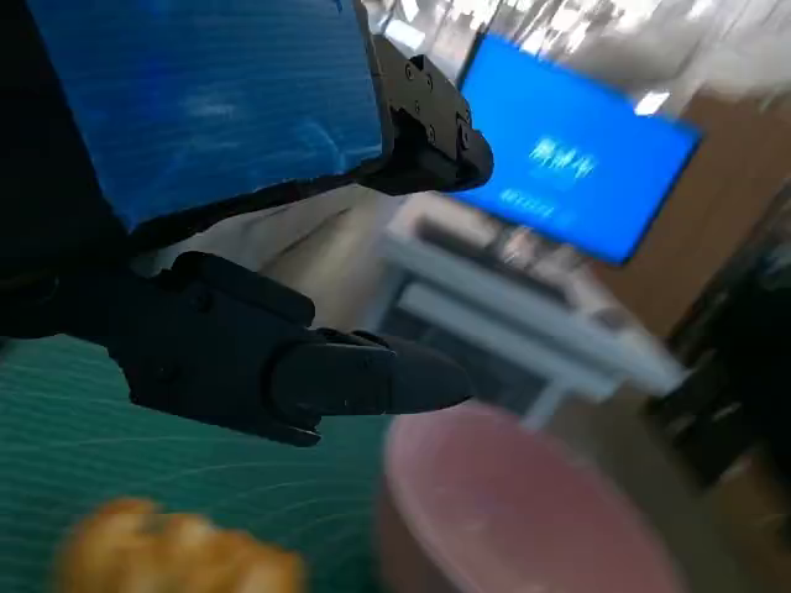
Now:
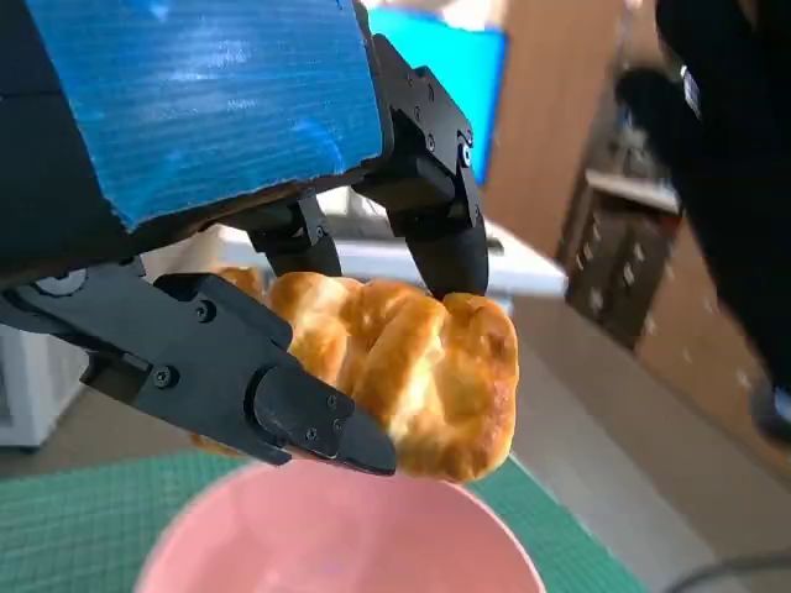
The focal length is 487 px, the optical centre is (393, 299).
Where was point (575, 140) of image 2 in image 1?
[706, 263]
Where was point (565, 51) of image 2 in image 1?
[726, 176]
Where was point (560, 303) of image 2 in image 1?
[635, 416]
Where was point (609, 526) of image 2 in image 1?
out of view
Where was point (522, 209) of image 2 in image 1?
[627, 311]
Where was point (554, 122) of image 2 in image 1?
[690, 240]
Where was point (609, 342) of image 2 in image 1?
[676, 475]
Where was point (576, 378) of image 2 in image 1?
[631, 494]
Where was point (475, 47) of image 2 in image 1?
[660, 146]
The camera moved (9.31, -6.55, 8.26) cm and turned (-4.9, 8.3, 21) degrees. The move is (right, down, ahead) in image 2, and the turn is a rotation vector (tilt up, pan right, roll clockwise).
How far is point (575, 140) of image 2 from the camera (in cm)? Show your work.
Same point in image 1: (706, 263)
Lens distortion: small
Corrected for the turn = (706, 263) rotated by (4.9, -8.3, -21) degrees = (582, 134)
Disparity in x = 582 - 575 = 7 px, too small to triangulate
Depth by eye: about 324.3 cm
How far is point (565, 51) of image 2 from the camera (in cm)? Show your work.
Same point in image 1: (726, 176)
Lens distortion: small
Corrected for the turn = (726, 176) rotated by (4.9, -8.3, -21) degrees = (573, 47)
Disparity in x = 573 - 565 = 8 px, too small to triangulate
Depth by eye: about 318.5 cm
